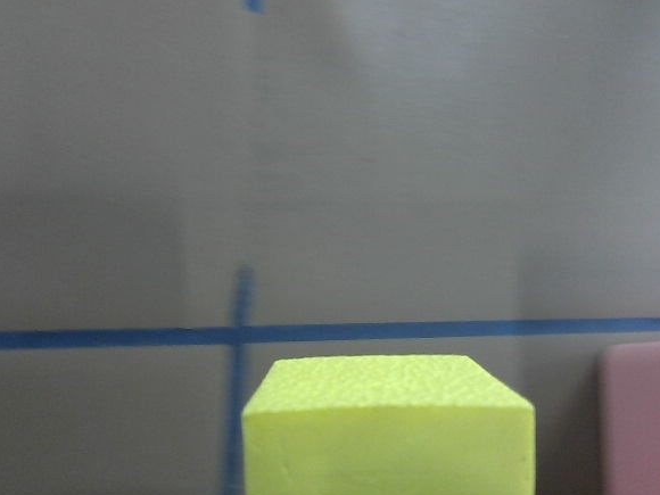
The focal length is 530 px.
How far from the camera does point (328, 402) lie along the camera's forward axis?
10.4 cm

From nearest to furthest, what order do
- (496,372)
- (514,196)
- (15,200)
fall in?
(15,200) → (496,372) → (514,196)

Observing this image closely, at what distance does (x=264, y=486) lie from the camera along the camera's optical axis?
0.099 meters

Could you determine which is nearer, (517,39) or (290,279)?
(290,279)

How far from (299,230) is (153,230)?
0.273 ft

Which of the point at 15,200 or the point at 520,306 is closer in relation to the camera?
the point at 15,200

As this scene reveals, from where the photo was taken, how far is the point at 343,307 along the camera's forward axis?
315 mm

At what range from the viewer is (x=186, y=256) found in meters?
0.302

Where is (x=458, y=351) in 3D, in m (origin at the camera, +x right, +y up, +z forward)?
(0.079, -0.064, 0.323)

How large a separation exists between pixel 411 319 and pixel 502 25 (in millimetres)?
215

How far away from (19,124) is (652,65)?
0.426 meters

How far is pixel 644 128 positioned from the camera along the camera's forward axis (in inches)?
14.87

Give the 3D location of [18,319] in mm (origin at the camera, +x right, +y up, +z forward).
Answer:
(-163, -38, 281)

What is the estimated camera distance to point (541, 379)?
0.331m

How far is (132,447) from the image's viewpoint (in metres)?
0.281

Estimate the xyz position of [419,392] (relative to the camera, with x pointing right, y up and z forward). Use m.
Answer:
(0.019, -0.030, 0.109)

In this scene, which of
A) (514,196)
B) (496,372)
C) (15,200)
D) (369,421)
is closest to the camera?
(369,421)

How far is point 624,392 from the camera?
335 mm

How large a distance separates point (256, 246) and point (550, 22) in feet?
0.866

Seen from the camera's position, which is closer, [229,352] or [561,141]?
[229,352]

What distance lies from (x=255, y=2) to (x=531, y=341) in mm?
276

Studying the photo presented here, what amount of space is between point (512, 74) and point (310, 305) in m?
0.212

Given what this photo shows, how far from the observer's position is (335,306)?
0.314 meters
